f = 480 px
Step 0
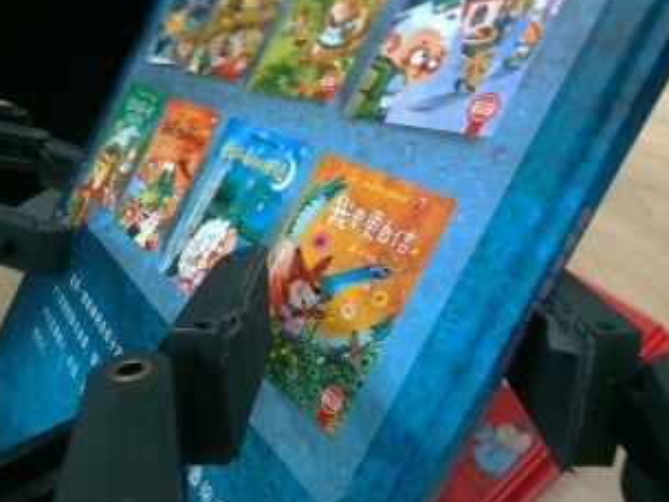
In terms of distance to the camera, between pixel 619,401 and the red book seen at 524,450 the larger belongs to the red book seen at 524,450.
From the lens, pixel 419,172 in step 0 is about 3.4in away.
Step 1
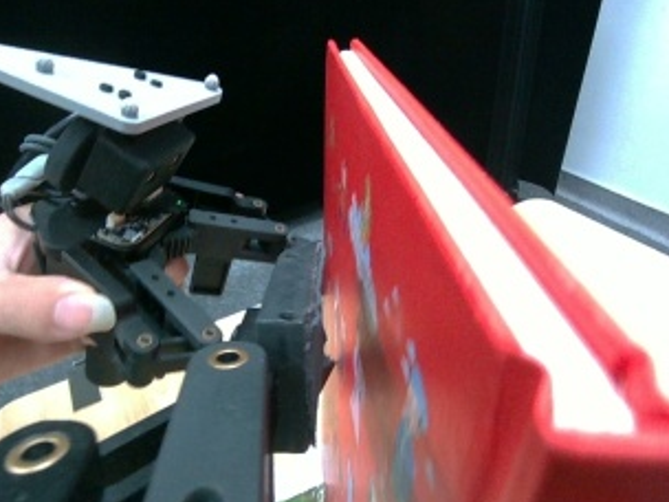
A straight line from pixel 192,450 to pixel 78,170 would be 5.9in long.
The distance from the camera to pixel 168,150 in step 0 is 6.8in.
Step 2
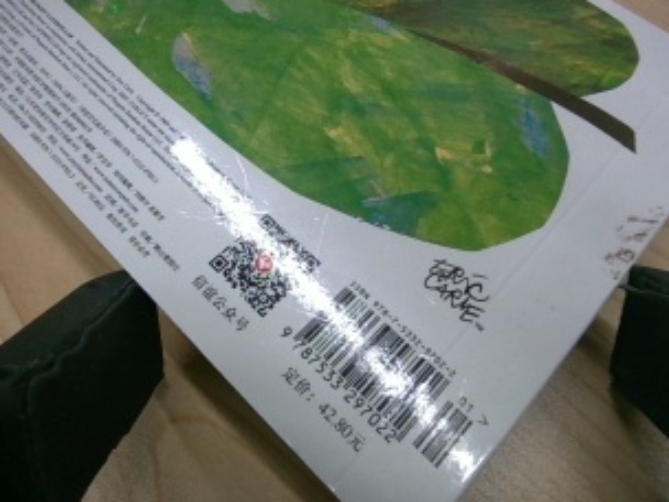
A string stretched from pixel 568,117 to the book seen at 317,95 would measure 2.1in.
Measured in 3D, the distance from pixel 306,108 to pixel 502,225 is 1.8in.
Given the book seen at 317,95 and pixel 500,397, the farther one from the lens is the book seen at 317,95.
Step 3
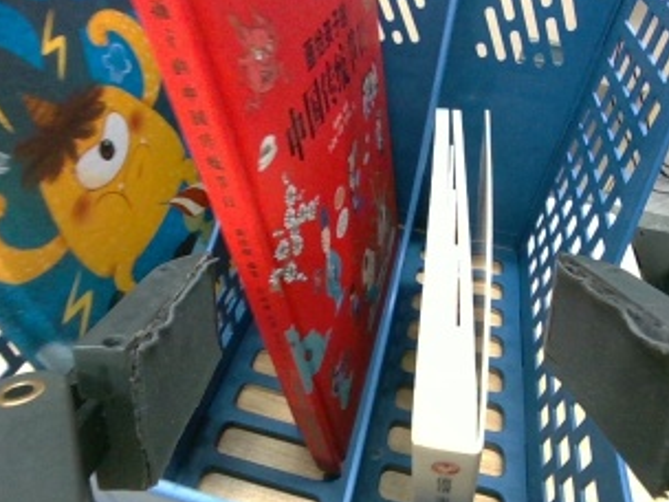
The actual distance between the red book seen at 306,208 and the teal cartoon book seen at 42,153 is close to 3.9in.
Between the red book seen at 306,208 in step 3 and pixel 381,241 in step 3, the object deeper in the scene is pixel 381,241 in step 3.
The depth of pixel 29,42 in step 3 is 6.5in.
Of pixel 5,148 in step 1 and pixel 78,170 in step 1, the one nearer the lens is pixel 78,170 in step 1.
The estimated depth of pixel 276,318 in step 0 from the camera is 4.0in.
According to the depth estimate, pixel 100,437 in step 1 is 13.6in from the camera.
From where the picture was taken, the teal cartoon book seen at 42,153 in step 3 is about 6.8in away.
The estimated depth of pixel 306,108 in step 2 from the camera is 3.9in.
